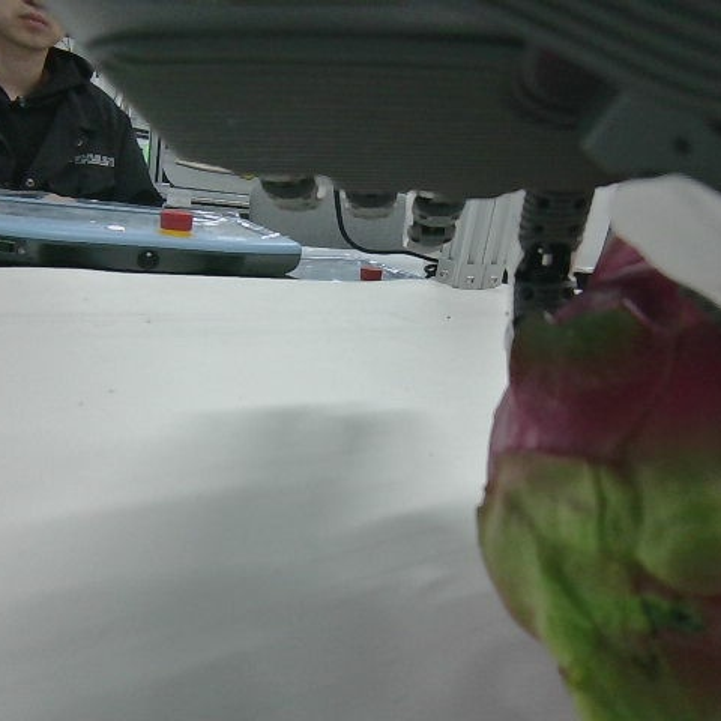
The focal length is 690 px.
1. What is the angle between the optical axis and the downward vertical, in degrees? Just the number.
73
